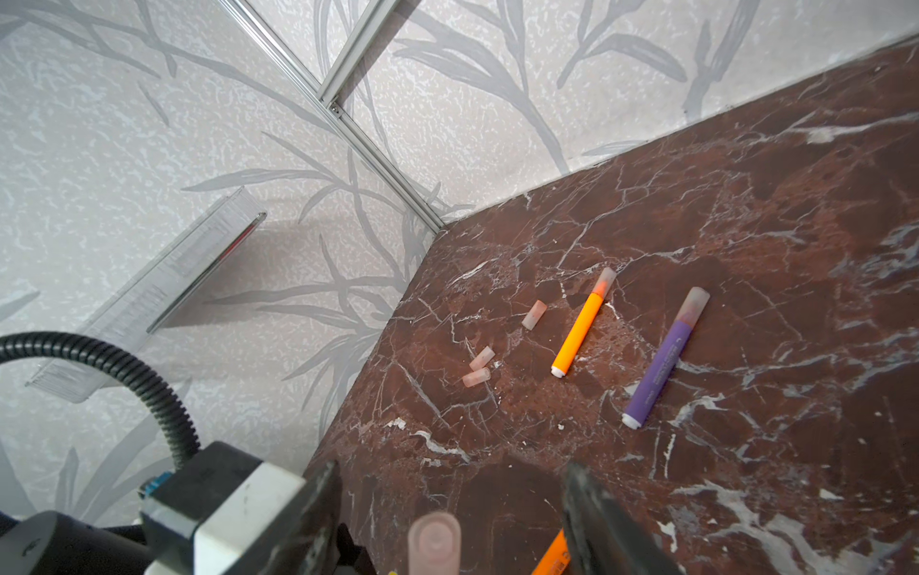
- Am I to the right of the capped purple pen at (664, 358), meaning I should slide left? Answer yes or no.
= No.
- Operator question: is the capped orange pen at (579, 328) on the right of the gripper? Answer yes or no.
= Yes.
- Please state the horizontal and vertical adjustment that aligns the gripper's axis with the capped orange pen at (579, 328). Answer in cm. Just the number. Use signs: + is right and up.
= 15.0, -10.9
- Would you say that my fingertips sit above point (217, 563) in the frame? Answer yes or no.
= Yes.
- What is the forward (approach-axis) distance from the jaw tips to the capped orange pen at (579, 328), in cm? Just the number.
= 23.8
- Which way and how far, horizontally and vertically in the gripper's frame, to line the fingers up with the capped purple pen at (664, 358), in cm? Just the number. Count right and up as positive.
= 19.0, -8.7
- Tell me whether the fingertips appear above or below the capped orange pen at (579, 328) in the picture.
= Below.
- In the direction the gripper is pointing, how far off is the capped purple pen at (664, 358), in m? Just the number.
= 0.160
